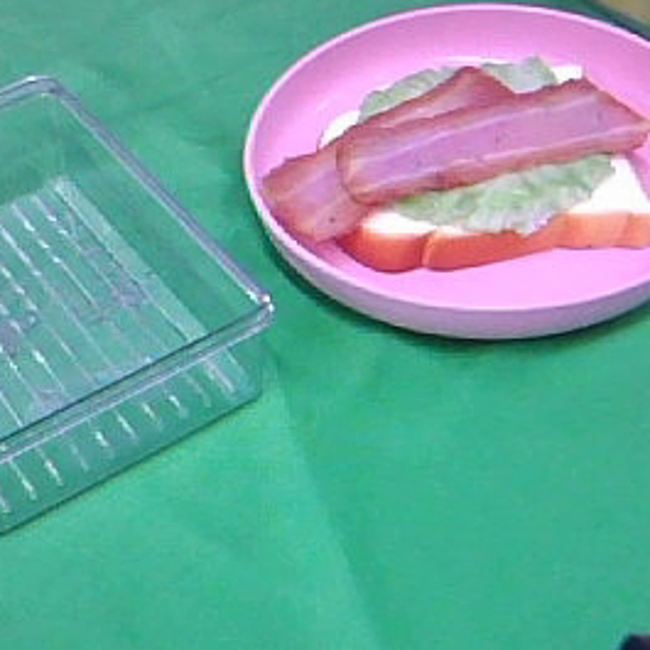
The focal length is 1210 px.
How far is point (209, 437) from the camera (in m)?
0.47
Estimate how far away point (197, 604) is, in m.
0.42
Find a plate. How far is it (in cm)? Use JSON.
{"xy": [540, 293], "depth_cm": 49.9}
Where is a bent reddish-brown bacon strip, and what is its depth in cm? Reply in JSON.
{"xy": [562, 121], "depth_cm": 52.6}
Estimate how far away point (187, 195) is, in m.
0.56
